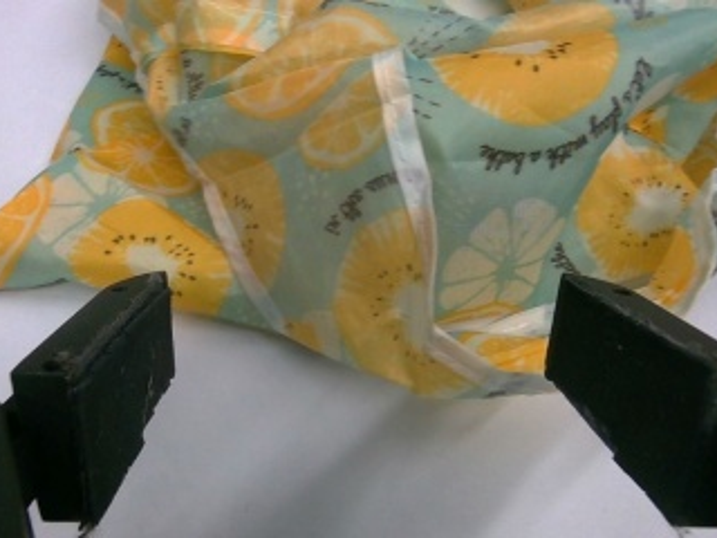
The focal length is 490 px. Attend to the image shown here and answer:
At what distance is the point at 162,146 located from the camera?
0.610 ft

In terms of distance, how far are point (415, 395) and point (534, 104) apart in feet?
0.29

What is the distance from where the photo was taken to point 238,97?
0.445 feet

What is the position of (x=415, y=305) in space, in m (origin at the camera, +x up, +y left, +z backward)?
(-0.008, -0.013, -0.113)

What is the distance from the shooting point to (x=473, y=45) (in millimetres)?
131

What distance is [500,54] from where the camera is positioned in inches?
4.91

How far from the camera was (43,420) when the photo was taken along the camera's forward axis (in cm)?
6.2

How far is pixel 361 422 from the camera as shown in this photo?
146 mm

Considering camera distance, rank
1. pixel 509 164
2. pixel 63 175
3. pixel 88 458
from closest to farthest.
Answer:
pixel 88 458, pixel 509 164, pixel 63 175

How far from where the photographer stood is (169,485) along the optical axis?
0.13 m

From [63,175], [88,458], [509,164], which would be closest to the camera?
[88,458]

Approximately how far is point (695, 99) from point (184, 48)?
178 mm

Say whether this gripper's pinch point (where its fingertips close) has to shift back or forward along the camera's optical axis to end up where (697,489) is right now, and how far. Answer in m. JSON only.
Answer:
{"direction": "back", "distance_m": 0.043}

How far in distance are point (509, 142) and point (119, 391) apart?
0.339 ft

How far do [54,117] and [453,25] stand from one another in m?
0.16

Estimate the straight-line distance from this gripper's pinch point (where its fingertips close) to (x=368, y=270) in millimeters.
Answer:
9

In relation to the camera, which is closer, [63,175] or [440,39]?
[440,39]

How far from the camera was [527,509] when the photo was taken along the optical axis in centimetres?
14.0

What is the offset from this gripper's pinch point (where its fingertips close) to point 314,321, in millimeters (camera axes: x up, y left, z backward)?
(-7, 12, -16)

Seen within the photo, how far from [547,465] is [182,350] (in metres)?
0.12

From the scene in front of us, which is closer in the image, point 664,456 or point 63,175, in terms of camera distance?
point 664,456

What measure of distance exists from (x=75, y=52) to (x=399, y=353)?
21.0 cm

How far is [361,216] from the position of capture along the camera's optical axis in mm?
118

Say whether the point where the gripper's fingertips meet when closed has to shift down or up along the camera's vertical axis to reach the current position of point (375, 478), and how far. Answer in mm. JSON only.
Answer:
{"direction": "down", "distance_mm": 52}

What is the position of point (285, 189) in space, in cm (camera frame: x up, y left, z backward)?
(2.2, 2.0, -13.1)

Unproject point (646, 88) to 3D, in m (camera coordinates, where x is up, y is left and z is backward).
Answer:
(0.047, -0.075, -0.133)

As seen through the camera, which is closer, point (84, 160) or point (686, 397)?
point (686, 397)
